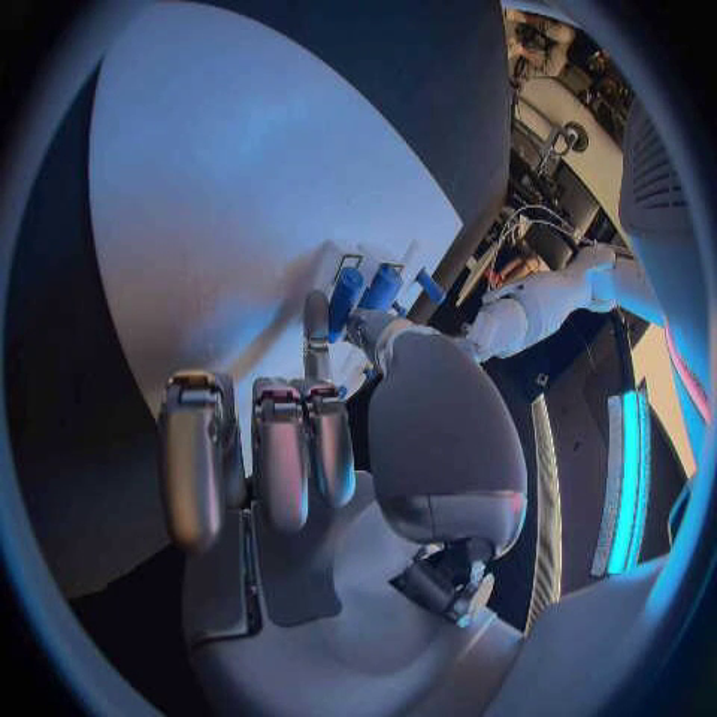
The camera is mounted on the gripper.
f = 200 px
Determine whether point <369, 142> is positioned at a distance of less than 20cm from the camera. Yes or no?
yes
Determine whether point <525, 395> is positioned at a distance of less than 200cm from the camera. Yes or no?
no
Determine whether point <420, 274> is positioned at a distance of less than 30cm from the camera. Yes or no?
yes
Determine whether point <356, 209> is positioned at a distance of less than 20cm from the camera. Yes or no?
yes
Determine whether point <250, 232> is positioned at a distance of less than 20cm from the camera. Yes or no?
yes
